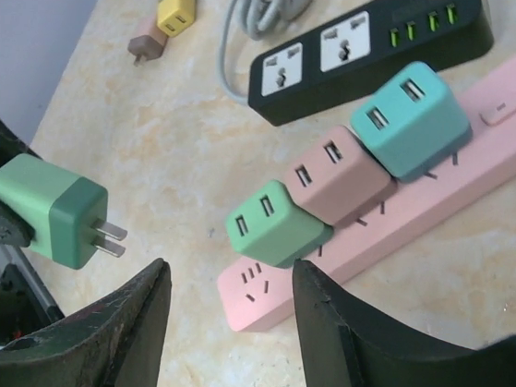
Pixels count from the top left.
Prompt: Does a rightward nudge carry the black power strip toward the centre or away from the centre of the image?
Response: away from the centre

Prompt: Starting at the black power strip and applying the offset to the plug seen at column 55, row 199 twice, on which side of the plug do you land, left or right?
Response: left

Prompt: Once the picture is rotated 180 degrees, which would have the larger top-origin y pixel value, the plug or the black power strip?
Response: the black power strip

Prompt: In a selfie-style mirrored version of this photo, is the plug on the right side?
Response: yes

